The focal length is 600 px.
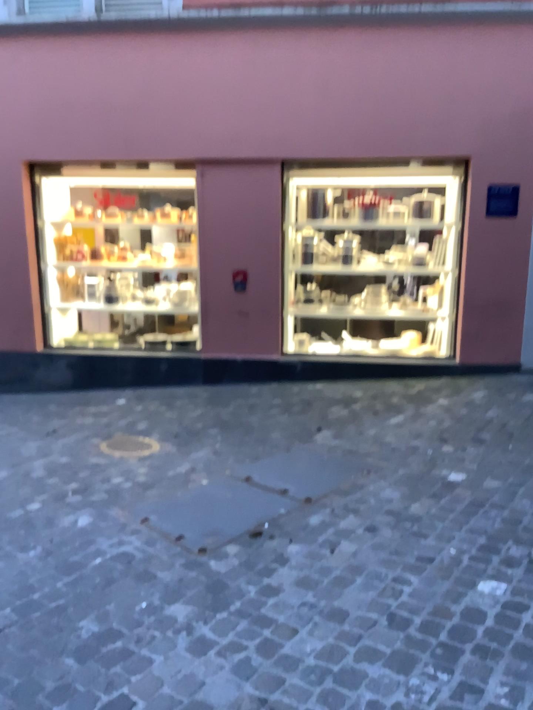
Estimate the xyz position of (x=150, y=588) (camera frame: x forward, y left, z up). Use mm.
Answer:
(2371, 460, -960)

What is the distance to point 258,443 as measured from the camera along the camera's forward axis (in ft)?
13.8

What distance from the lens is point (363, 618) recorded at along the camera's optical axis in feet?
6.82

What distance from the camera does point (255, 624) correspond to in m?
2.09

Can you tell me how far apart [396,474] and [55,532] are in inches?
74.0

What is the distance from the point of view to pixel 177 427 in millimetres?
4766

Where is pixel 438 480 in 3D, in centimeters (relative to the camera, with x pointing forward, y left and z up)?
(332, -97, -74)

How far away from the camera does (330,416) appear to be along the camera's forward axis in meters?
4.80

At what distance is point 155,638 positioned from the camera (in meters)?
2.05

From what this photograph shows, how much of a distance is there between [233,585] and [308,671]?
1.97ft

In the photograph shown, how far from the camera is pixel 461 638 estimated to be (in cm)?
193

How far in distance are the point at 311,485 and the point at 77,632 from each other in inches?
62.7

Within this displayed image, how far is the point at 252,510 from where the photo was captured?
309 centimetres

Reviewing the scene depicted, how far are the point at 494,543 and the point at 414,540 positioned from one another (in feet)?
1.10

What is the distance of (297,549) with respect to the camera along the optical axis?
8.64ft

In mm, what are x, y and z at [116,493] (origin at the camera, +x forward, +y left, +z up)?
(3404, 850, -838)
